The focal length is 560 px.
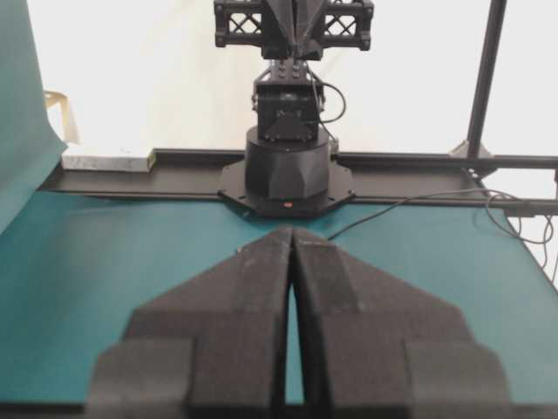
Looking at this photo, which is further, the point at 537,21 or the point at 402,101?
the point at 402,101

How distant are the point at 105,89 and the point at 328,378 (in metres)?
1.256

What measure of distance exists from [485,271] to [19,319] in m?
0.528

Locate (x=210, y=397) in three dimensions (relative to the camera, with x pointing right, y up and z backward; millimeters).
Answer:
(-9, -30, -86)

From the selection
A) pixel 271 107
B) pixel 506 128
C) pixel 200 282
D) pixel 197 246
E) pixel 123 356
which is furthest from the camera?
pixel 506 128

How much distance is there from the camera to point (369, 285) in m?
0.107

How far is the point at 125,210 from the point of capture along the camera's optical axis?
795mm

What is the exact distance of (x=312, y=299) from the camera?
0.370 feet

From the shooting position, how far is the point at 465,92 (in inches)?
47.23

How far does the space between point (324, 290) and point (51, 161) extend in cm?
88.2

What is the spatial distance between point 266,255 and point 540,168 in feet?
3.200

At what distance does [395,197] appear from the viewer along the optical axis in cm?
84.8

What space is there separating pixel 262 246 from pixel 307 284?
2.2 centimetres

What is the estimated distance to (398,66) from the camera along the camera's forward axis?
118.7 centimetres

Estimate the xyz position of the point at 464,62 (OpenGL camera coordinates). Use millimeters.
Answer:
(412, 303, -1172)

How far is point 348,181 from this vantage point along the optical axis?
86.8cm

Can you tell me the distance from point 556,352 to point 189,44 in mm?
926

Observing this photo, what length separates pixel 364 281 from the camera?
0.110 meters

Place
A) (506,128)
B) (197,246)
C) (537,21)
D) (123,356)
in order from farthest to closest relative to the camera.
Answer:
(506,128)
(537,21)
(197,246)
(123,356)

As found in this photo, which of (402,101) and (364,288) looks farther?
(402,101)

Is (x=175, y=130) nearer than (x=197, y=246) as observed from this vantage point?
No

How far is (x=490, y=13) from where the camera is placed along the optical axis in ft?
2.934

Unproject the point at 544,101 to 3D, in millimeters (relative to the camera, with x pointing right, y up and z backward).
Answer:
(574, 217, -1152)
